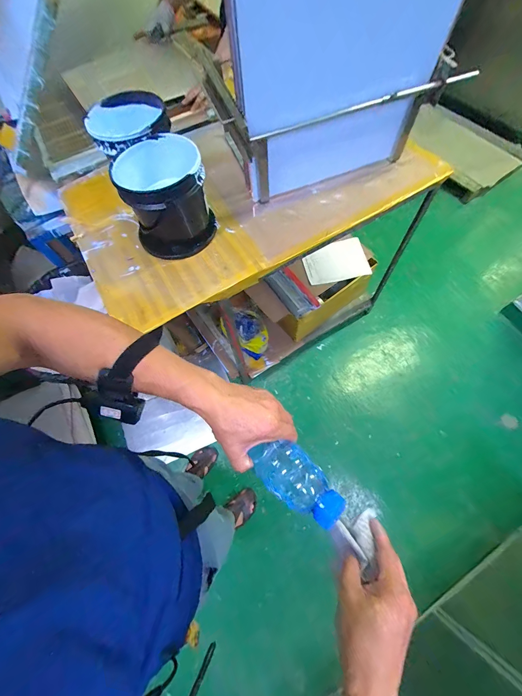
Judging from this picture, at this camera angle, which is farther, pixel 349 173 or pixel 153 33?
pixel 153 33

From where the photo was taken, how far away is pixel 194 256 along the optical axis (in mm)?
756

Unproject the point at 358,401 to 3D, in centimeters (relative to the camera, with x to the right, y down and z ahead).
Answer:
(49.6, 27.3, 143.0)

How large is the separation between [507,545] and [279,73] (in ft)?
5.329

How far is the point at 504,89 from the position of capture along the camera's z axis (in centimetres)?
168.0

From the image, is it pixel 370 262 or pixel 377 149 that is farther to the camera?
pixel 370 262

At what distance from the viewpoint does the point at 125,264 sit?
2.554 ft

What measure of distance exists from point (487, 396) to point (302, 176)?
71.29 inches

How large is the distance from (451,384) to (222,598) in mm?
1579

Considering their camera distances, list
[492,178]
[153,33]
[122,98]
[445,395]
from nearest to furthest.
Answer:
[122,98] < [153,33] < [445,395] < [492,178]

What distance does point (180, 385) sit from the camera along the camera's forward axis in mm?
329

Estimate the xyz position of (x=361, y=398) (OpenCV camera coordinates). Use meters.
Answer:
(0.511, 0.258, 1.435)

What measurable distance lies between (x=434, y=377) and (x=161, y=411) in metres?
1.489

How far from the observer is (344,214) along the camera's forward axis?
2.681 ft

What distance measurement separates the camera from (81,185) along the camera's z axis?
2.946 ft

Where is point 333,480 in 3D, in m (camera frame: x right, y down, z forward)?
(0.329, 0.601, 1.279)

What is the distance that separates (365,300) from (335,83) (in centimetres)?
93.8

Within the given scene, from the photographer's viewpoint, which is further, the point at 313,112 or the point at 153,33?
the point at 153,33

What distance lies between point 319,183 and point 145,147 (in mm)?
476

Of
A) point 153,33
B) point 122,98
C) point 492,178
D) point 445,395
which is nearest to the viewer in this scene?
point 122,98

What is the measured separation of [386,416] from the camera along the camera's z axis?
1356mm

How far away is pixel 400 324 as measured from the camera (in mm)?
1703

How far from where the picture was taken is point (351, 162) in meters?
0.813
